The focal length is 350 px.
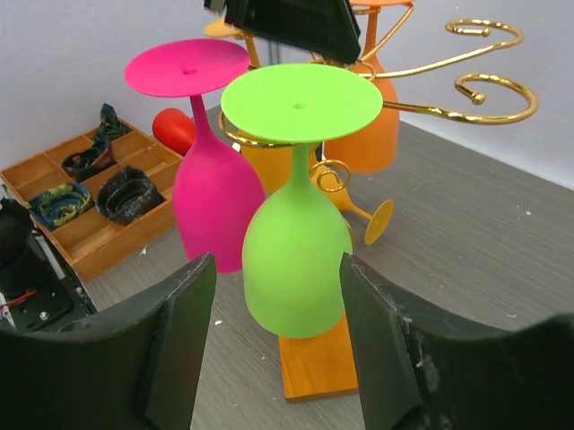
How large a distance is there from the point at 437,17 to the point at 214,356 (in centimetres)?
69.2

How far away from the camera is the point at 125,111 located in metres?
0.805

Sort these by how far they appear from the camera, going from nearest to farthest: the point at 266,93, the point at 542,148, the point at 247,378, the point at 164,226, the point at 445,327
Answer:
the point at 445,327 < the point at 266,93 < the point at 247,378 < the point at 164,226 < the point at 542,148

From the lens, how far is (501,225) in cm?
55.3

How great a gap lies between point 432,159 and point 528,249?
243mm

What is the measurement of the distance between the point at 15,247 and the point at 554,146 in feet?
2.823

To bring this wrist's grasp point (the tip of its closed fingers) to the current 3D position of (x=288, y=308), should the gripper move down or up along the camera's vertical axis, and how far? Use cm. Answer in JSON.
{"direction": "down", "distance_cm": 3.9}

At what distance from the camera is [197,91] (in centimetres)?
19.2

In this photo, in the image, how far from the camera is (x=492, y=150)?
68.9 centimetres

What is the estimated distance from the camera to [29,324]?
0.472 meters

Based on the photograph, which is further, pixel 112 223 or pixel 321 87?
pixel 112 223

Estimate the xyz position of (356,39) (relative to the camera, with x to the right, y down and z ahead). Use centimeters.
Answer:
(4.6, -11.2, 21.8)

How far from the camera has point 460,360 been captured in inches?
1.98

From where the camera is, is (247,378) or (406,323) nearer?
(406,323)

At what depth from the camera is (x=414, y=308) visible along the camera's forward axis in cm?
8.6

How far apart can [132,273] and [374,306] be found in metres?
0.511

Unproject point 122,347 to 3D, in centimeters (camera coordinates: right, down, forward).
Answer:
(-3.0, 2.4, 6.5)

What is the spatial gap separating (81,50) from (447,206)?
0.751m

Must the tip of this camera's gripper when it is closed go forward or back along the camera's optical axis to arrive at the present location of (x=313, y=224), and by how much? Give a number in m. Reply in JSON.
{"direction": "forward", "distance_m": 0.055}

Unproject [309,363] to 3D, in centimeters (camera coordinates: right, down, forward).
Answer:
(3.2, 16.5, 40.1)

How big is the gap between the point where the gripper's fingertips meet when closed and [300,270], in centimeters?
6.2

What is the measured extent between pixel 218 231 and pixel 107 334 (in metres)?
0.209

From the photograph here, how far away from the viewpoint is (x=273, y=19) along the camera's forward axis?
208mm

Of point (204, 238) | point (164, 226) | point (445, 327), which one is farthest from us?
point (164, 226)

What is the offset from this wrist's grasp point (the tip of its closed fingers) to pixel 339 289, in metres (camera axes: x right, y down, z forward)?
(0.039, 0.028, 0.080)

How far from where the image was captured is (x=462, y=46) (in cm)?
63.9

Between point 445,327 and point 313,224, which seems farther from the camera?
point 313,224
